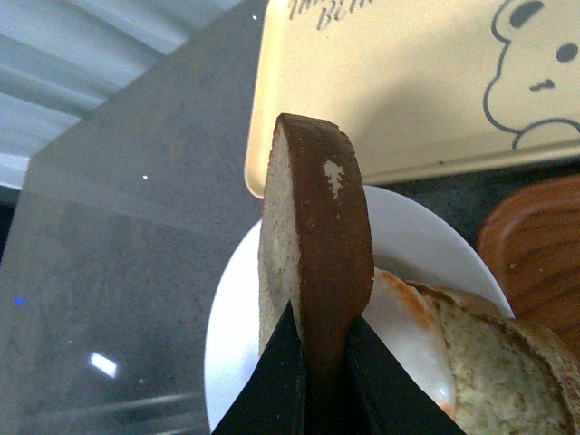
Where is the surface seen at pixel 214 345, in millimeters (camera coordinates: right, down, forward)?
(-54, 88, 255)

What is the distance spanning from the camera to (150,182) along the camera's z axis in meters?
0.474

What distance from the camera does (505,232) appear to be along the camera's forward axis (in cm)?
16.8

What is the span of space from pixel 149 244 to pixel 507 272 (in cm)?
39.1

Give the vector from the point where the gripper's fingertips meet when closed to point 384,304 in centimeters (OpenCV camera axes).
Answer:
(3.0, 1.1, 4.4)

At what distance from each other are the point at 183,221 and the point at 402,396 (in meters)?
0.366

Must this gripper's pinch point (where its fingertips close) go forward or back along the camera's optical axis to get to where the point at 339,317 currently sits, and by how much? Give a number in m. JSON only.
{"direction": "back", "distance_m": 0.023}

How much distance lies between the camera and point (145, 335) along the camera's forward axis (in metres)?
0.409

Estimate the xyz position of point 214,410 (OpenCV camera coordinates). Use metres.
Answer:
(-0.051, 0.128, 0.242)

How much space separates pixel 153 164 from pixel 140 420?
0.305m

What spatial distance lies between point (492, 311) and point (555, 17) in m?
0.154

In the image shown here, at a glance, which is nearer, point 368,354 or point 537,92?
point 368,354

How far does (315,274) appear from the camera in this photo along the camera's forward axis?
77 millimetres

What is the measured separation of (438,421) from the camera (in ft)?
0.195

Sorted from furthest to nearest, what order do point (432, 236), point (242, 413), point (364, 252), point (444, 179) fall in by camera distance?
point (444, 179) → point (432, 236) → point (364, 252) → point (242, 413)

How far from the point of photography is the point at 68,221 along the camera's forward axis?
0.662 meters

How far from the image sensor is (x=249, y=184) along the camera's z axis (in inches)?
11.87

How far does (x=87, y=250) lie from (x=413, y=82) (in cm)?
55.1

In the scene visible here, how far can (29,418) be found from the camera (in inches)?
22.97

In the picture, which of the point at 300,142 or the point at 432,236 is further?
the point at 432,236

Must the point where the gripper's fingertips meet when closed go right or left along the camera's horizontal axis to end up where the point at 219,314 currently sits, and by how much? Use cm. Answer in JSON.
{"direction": "left", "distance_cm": 5.8}

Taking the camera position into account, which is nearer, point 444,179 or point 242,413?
point 242,413

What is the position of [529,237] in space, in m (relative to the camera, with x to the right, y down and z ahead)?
(0.109, 0.007, 0.163)

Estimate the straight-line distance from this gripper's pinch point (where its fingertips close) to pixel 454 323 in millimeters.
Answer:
68

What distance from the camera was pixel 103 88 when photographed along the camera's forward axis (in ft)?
2.057

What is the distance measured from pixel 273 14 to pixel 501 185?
277 millimetres

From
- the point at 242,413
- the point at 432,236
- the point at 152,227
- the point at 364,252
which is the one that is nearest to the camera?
the point at 242,413
